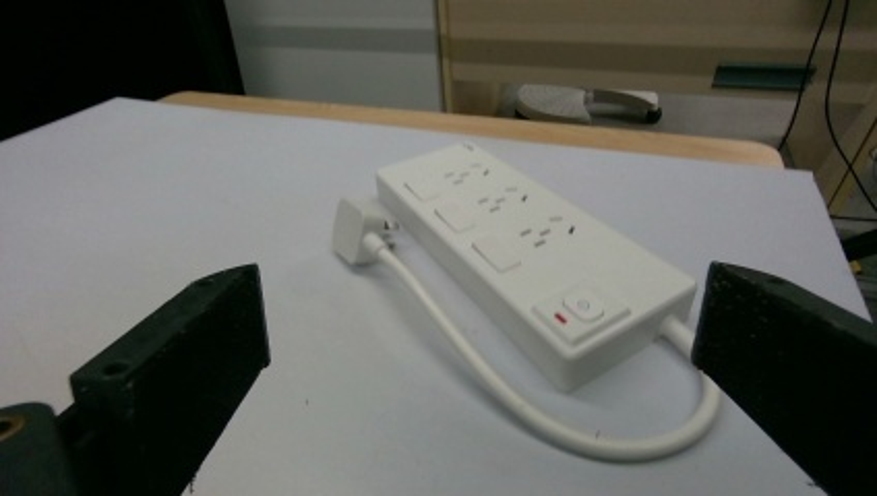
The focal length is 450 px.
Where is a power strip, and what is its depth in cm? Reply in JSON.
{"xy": [571, 286], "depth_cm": 22.6}
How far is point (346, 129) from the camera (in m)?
0.473
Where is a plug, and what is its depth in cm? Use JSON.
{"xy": [363, 220], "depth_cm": 27.0}
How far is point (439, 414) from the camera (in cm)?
20.1
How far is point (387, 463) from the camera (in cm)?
18.5
